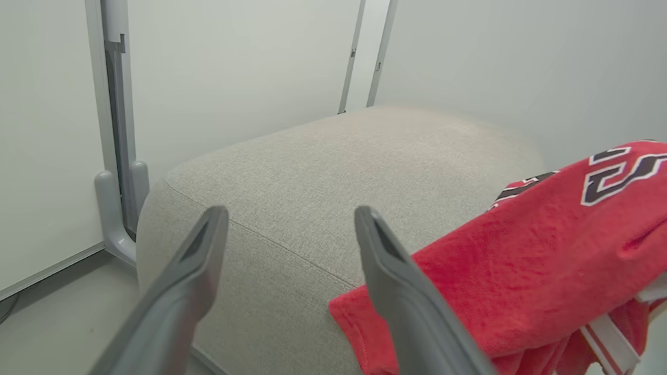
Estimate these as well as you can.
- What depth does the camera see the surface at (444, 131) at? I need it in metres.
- Its depth is about 0.808 metres.
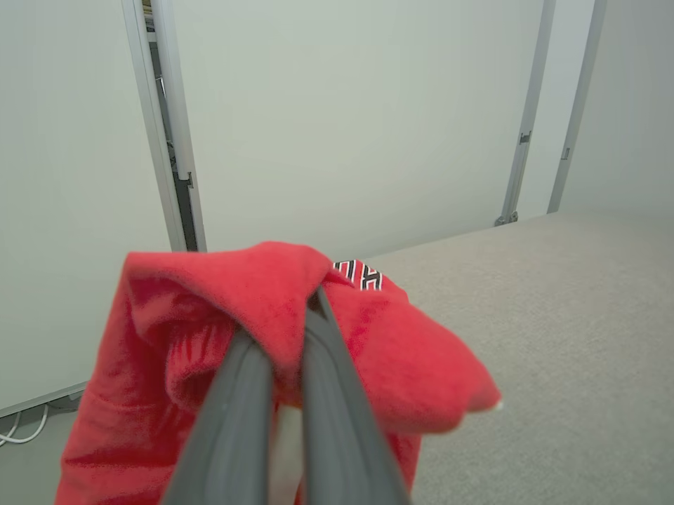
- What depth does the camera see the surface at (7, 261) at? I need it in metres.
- Its depth is about 0.517 metres.
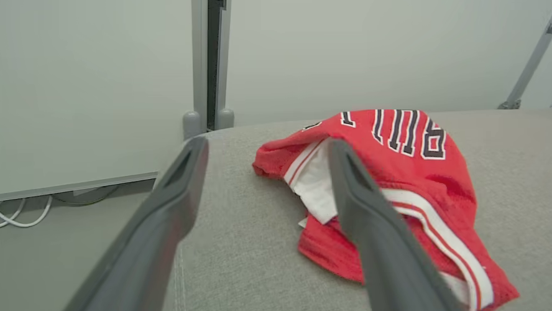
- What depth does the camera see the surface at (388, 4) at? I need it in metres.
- Its depth is about 0.679 metres.
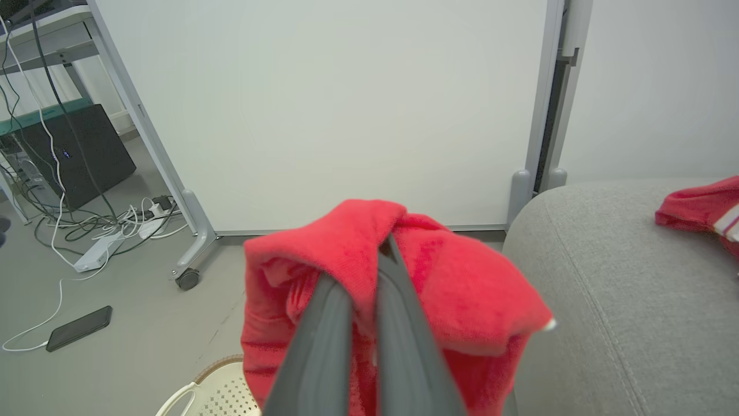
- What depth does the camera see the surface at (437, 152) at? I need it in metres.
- Its depth is about 0.671 metres.
